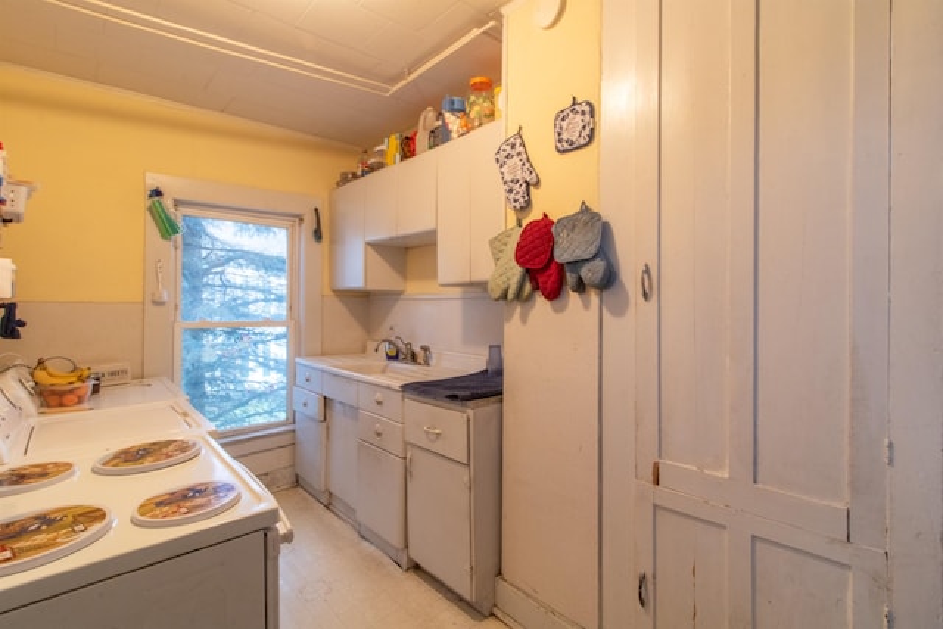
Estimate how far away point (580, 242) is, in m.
1.435
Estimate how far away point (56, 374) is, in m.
1.962
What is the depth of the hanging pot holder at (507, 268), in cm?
173.4
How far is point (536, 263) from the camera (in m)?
1.582
